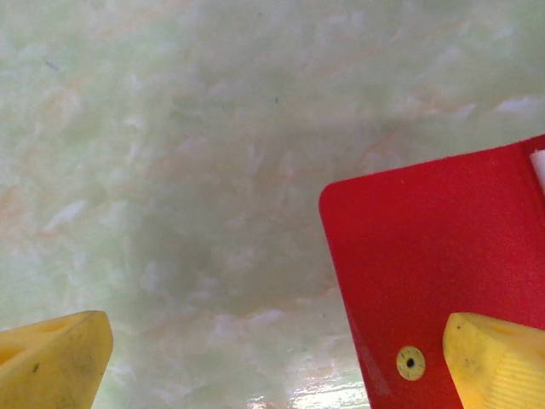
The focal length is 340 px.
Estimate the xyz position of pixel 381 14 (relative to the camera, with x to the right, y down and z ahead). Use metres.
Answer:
(0.054, -0.094, 0.164)

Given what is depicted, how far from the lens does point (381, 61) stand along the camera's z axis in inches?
6.39

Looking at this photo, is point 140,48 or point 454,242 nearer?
point 454,242

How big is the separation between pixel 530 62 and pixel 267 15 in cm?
12.7

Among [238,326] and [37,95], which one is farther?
[37,95]

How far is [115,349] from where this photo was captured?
177mm

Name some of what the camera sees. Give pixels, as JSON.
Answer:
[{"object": "brass rivet", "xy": [410, 363]}]

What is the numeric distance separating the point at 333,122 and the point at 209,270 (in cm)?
9.7

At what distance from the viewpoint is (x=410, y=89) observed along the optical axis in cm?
15.9

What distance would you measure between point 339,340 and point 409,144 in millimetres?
98

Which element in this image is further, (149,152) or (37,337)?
(149,152)

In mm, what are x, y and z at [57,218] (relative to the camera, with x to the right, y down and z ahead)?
(-121, 8, 187)

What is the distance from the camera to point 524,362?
0.212 feet

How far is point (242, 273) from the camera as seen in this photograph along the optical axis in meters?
0.167

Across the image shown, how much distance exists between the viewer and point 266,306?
16.4 centimetres

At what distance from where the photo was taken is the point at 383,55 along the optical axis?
6.39 inches

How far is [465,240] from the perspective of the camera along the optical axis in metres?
0.095
